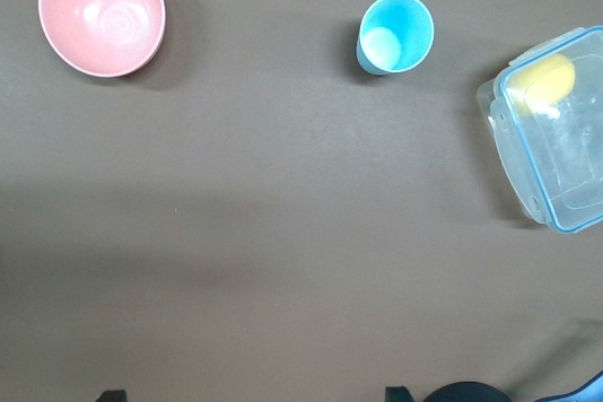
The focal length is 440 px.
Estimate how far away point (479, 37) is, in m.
0.52
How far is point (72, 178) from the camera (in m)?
0.54
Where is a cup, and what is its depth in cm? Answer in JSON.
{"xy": [395, 34], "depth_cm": 50.6}
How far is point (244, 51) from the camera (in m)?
0.52
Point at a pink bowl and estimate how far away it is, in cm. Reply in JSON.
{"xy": [102, 17], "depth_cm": 49.2}
